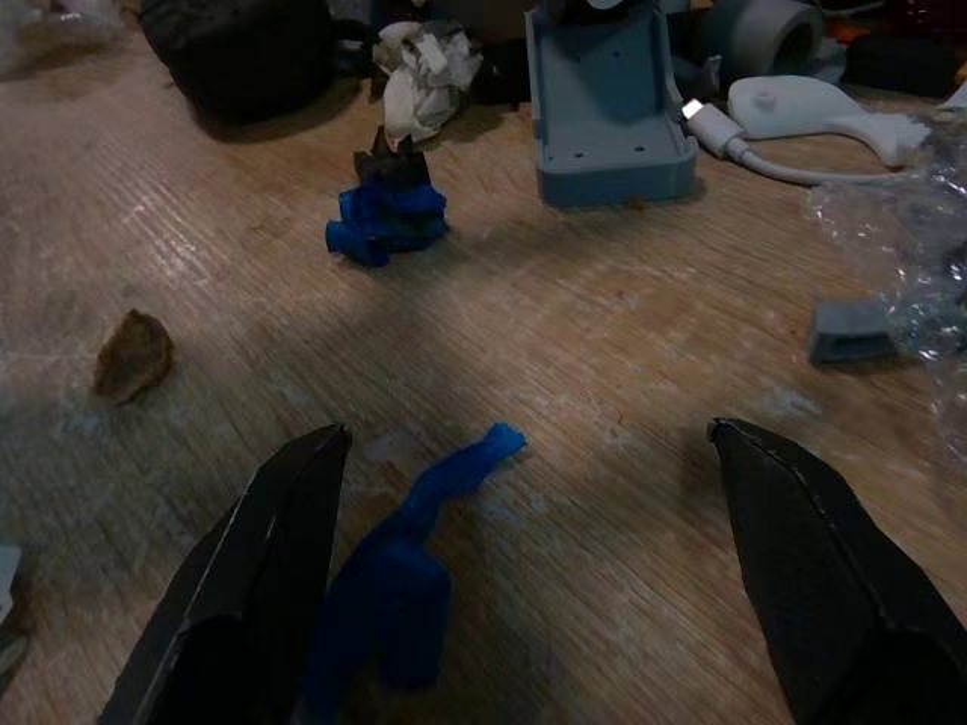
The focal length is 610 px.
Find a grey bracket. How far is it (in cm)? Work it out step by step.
Position in the image: (606, 106)
Edge pixels: (533, 106), (679, 95)
Size in pixels = sqrt((679 - 533)^2 + (106 - 95)^2) = 146 px
Actual size: about 4.5 cm
Depth = focal length * actual size / size in pixels = 610 * 4.5 / 146 = 18.8 cm
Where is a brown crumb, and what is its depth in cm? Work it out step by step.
Position in the image: (135, 354)
Edge pixels: (104, 400), (161, 324)
Size in pixels = sqrt((161 - 104)^2 + (400 - 324)^2) = 95 px
Actual size: about 2.5 cm
Depth = focal length * actual size / size in pixels = 610 * 2.5 / 95 = 16.1 cm
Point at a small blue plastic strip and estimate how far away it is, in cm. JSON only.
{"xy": [408, 552], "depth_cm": 10.5}
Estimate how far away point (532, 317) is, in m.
0.15
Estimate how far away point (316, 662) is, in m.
0.09
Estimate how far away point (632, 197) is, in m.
0.17
